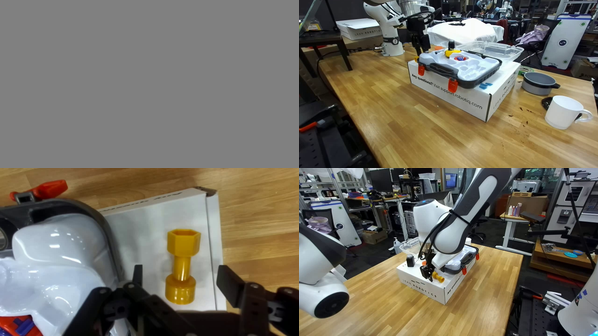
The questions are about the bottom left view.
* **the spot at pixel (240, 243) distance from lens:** 28 centimeters
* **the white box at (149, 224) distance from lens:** 17 centimeters
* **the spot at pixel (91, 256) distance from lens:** 12 centimeters
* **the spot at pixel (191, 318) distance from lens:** 9 centimeters
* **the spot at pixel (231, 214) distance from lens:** 27 centimeters
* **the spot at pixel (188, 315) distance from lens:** 9 centimeters
